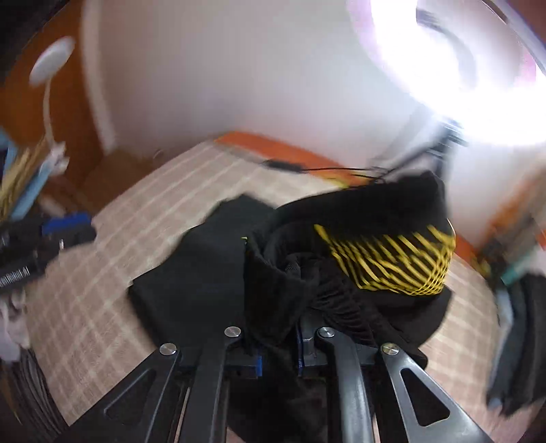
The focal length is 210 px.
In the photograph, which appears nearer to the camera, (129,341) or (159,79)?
(129,341)

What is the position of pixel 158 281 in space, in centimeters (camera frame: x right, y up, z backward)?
(-13.8, -5.3, -21.6)

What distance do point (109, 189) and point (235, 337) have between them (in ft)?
3.988

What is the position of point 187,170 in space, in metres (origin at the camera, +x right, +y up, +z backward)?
(-0.176, 0.131, -0.378)

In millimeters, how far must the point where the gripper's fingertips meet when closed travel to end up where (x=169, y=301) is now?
146

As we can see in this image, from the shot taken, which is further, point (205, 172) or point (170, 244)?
point (205, 172)

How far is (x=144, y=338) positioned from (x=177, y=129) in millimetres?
720

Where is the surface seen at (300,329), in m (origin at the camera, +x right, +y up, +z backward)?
(0.010, -0.039, -0.081)

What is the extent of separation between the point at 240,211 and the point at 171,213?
113 millimetres

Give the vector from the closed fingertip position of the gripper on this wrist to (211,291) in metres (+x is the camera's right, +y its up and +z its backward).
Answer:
(-0.072, -0.024, -0.090)

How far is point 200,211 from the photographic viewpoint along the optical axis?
0.307 meters

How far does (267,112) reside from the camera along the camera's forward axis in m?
0.429

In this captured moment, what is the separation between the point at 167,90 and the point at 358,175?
680 mm

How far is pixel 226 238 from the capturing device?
26.7 centimetres

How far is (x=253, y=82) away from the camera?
15.18 inches

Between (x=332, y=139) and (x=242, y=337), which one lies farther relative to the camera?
(x=332, y=139)

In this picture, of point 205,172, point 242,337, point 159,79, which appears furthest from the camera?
point 159,79

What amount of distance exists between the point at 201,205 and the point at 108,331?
23.4 centimetres

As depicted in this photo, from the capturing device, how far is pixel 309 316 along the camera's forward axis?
89 mm

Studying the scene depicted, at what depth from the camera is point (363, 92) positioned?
0.946 feet

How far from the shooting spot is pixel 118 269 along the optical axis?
23.4 cm

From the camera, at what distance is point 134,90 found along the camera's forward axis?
1.979 feet

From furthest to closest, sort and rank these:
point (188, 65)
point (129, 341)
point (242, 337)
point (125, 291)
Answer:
point (188, 65), point (125, 291), point (129, 341), point (242, 337)

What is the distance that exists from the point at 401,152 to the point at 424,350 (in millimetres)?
338

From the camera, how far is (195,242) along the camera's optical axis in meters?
0.255

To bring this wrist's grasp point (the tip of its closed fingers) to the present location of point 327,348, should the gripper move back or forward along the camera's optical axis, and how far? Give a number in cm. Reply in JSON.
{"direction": "back", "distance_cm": 6.0}

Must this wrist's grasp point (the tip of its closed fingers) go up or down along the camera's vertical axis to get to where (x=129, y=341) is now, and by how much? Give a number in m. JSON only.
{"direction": "down", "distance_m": 0.086}
